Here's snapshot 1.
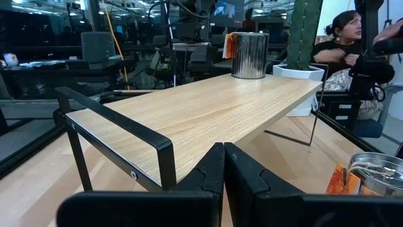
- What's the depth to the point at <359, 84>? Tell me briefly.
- 29.0 inches, roughly.
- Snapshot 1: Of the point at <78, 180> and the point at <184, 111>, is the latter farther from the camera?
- no
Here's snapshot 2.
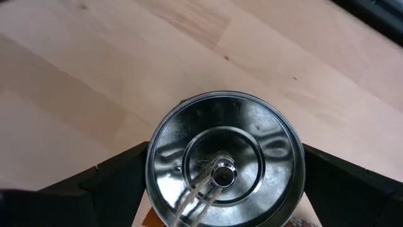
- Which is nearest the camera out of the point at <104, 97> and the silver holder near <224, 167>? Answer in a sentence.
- I'd say the silver holder near <224, 167>.
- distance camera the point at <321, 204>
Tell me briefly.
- About 3.3 inches from the camera.
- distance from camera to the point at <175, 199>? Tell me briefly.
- 3.7 inches from the camera.
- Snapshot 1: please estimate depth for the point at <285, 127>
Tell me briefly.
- About 21.9 inches from the camera.
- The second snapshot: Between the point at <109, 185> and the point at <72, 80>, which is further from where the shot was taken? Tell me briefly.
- the point at <72, 80>
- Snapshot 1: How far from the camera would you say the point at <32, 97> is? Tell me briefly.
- 88.8 inches, roughly.
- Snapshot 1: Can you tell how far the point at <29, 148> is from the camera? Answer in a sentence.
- The point at <29, 148> sits about 16.7 inches away.
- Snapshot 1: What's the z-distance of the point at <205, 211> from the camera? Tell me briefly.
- 1.4 inches, roughly.
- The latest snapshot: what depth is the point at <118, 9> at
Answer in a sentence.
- It's roughly 7.8 inches from the lens.
